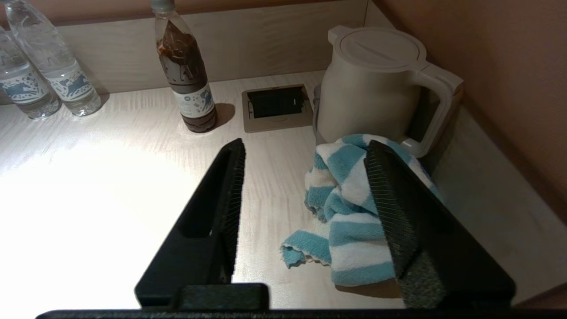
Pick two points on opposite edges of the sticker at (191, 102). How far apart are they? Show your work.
Real size ≈ 5.8 cm
Edge pixels: (179, 106), (212, 98)
Size in pixels = sqrt((212 - 179)^2 + (106 - 98)^2) = 34 px
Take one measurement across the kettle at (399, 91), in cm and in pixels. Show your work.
Real size ≈ 17.3 cm
Edge pixels: (322, 81), (459, 100)
Size in pixels = sqrt((459 - 322)^2 + (100 - 81)^2) = 138 px
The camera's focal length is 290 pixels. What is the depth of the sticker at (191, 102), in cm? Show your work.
Distance from the camera = focal length * real size / size in pixels = 290 * 5.8 / 34 = 49.5 cm
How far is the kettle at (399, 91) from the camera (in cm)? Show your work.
Distance from the camera = focal length * real size / size in pixels = 290 * 17.3 / 138 = 36.4 cm
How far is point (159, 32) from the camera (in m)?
0.42
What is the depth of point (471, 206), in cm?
34.2
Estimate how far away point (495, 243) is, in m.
0.31
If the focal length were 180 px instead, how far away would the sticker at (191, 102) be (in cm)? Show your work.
Distance from the camera = focal length * real size / size in pixels = 180 * 5.8 / 34 = 30.7 cm
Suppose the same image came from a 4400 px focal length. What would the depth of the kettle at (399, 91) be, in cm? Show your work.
Distance from the camera = focal length * real size / size in pixels = 4400 * 17.3 / 138 = 551.6 cm
